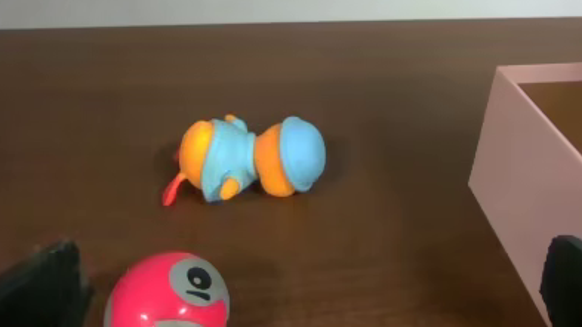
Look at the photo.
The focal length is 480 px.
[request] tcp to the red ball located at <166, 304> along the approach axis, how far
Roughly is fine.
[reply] 8cm.
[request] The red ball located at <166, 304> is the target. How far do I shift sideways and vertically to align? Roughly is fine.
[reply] Left 7cm / down 11cm.
